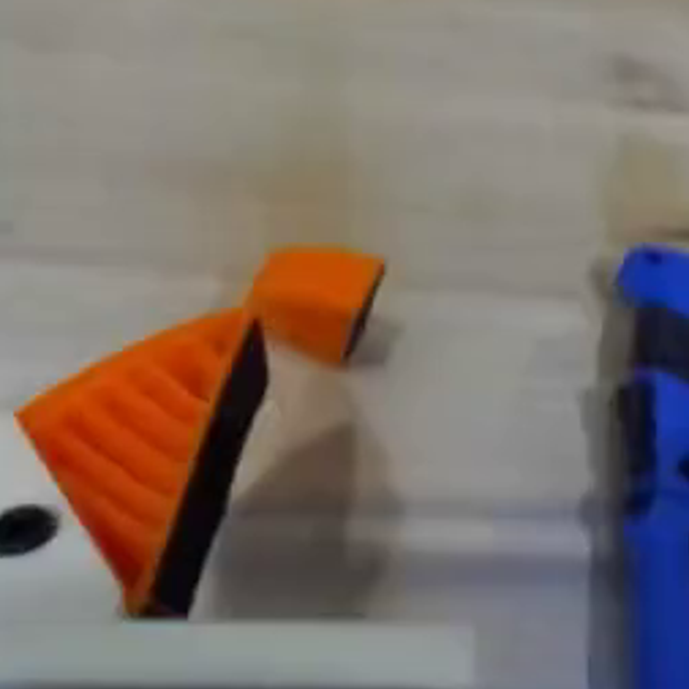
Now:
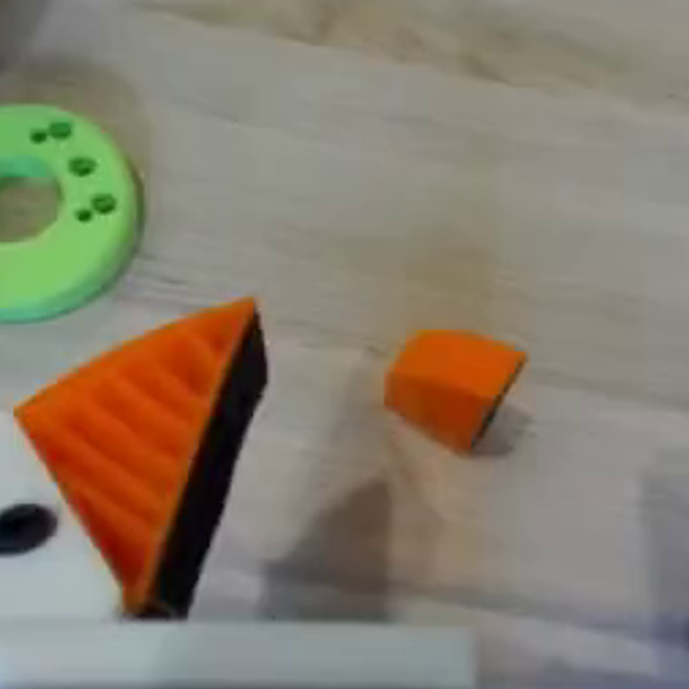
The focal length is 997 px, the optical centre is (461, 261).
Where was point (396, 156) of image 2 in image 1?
[233, 73]
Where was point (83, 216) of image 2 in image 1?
out of view
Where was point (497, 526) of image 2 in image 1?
[380, 442]
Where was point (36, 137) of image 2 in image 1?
out of view
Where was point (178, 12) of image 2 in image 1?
out of view
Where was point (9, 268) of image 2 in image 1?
out of view
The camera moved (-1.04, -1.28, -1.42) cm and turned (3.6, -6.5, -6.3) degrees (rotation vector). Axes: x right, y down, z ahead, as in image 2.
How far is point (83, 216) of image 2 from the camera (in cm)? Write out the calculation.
In image 1: out of view, so can't triangulate
Depth ≈ 39.0 cm
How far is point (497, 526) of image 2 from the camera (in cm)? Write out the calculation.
In image 1: (380, 442)
Lens distortion: small
Corrected for the turn = (380, 442) rotated by (-3.6, 6.5, 6.3) degrees = (470, 503)
Shift in x = 470 - 497 = -27 px
Pixels from centre = 470 - 461 = 9 px
Depth = (focal length · move right - pixels from centre · move ahead) / shift = (997 · (-1.04) - 9 · (-1.42)) / (-27) = (-1036.88 - (-12.78)) / (-27) = -1024.1 / (-27) = 37.9 cm
